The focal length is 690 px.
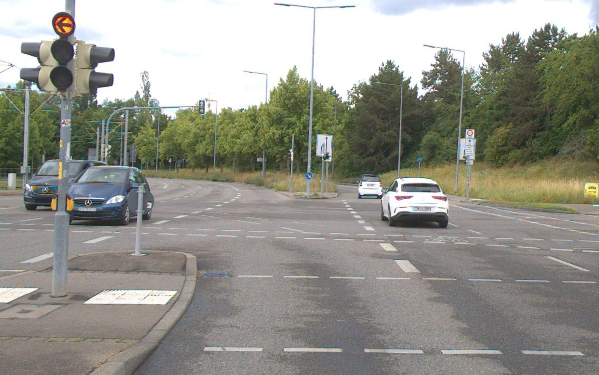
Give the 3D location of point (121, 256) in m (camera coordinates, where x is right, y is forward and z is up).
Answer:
(-2.79, 11.09, -1.04)

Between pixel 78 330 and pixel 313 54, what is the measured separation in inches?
1465

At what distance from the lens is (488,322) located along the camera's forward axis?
720 cm

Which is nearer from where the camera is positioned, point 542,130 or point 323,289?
point 323,289

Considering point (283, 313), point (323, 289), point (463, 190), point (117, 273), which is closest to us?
point (283, 313)

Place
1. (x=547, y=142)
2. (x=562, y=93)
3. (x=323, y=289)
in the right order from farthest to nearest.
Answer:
1. (x=547, y=142)
2. (x=562, y=93)
3. (x=323, y=289)

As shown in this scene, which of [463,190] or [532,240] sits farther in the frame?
[463,190]

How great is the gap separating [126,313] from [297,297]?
2118mm

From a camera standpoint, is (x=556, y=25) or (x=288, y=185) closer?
(x=288, y=185)

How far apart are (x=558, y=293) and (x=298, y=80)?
55834 millimetres

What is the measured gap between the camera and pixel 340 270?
1093cm

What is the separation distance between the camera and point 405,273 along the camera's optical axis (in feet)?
34.6

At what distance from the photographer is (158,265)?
1060cm

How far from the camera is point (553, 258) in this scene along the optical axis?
12.6m

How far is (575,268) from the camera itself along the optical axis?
11555mm

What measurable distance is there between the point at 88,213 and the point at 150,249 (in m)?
6.95

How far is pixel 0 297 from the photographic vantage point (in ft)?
26.8

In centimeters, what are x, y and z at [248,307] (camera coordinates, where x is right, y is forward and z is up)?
(-57, 788, -129)

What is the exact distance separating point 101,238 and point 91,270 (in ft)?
16.6

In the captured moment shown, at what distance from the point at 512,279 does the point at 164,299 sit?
16.6ft

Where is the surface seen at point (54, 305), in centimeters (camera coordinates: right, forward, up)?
(-269, 785, -124)

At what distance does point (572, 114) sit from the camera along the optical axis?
66747 millimetres

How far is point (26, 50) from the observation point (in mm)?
7916
